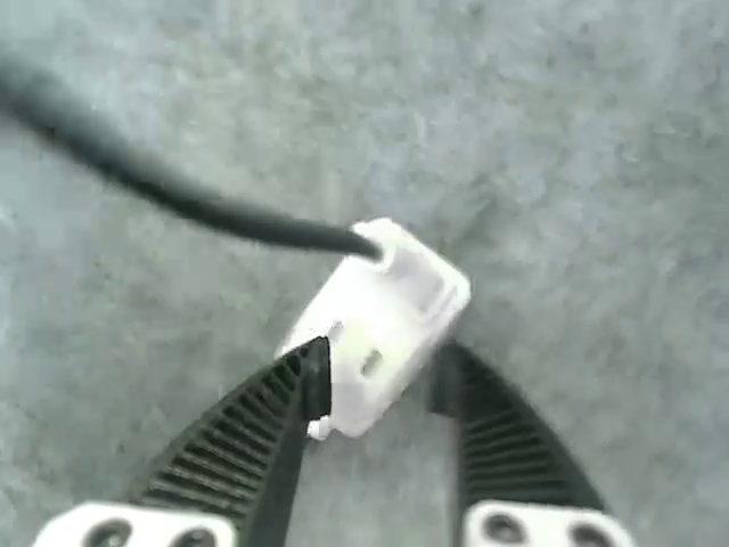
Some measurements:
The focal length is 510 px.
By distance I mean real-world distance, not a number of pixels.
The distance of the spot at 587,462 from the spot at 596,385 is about 2.1 centimeters.
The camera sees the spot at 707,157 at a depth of 14.3 centimeters.
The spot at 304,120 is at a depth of 15.3 centimeters.
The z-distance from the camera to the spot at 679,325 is 14.2 centimeters.
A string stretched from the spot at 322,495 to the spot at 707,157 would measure 14.5 centimeters.
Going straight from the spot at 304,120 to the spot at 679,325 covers 12.1 centimeters.
